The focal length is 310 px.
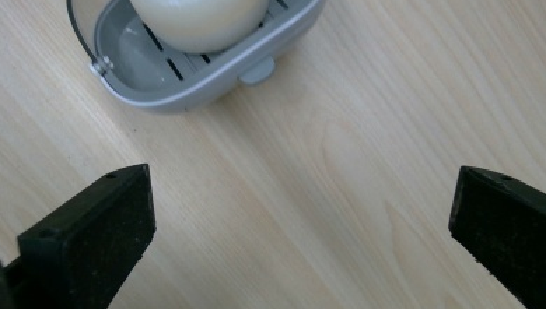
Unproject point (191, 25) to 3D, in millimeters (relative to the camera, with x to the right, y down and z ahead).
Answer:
(-36, -57, 133)

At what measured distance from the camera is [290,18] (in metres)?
0.134

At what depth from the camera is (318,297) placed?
0.706 feet

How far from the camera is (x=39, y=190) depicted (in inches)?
7.67

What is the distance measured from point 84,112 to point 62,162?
36mm

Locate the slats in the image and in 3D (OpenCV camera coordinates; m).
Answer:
[186,63], at (-0.046, -0.049, 0.162)

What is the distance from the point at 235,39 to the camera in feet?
0.468

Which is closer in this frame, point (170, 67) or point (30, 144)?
point (170, 67)

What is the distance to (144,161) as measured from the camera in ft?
0.655

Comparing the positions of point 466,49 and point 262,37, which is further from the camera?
point 466,49

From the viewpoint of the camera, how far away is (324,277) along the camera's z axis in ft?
0.705

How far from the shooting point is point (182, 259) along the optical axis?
206mm

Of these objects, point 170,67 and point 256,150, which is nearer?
point 170,67

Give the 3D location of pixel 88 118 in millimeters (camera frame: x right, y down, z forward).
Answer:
(-119, -23, 195)

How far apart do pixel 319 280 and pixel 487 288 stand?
0.129m

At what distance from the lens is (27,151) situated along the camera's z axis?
19.3cm

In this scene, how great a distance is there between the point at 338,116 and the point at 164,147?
118 mm

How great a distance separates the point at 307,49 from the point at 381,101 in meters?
0.063
